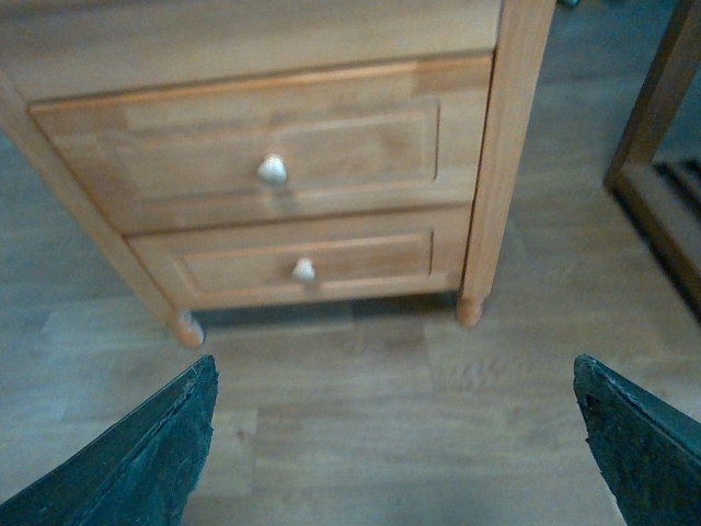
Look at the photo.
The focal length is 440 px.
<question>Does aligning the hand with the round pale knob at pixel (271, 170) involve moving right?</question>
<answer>No.</answer>
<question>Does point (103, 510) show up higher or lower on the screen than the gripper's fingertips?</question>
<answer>Lower.</answer>
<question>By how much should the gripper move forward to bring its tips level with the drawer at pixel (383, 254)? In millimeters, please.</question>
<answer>373 millimeters.</answer>
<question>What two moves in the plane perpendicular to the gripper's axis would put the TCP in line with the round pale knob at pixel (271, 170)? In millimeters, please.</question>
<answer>81 millimeters to the left and 50 millimeters down.</answer>
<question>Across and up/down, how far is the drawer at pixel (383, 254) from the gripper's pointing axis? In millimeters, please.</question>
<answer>28 millimeters to the right and 172 millimeters down.</answer>
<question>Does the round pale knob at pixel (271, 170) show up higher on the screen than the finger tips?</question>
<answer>Yes.</answer>
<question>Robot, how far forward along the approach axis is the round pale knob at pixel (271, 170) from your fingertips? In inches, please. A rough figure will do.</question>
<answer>12 inches.</answer>
